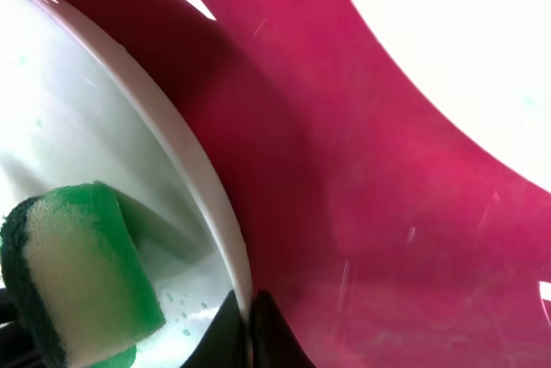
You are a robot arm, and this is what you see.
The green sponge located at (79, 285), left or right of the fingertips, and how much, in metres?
Left 0.046 metres.
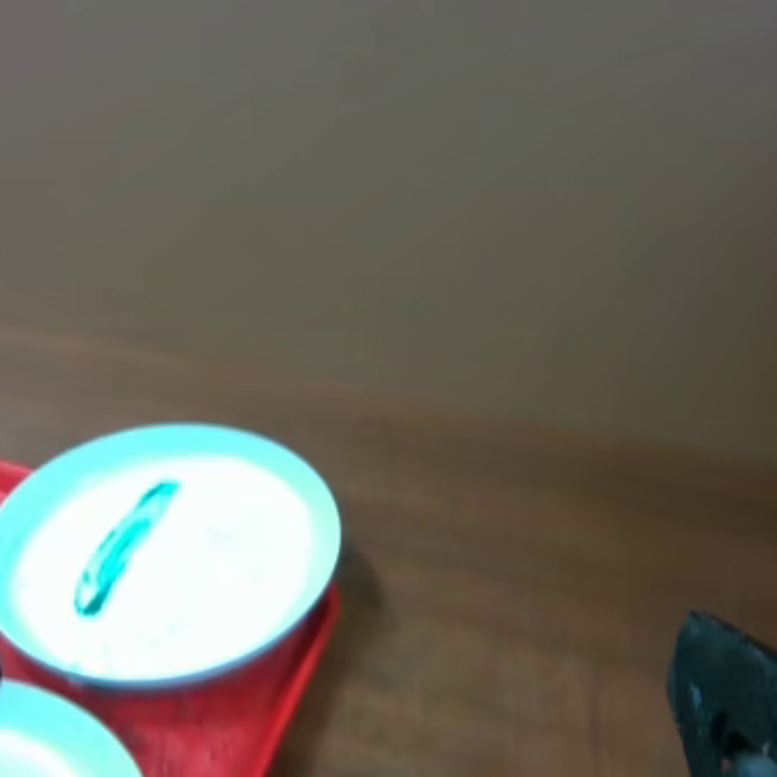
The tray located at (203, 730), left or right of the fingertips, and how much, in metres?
Left 0.056 metres.
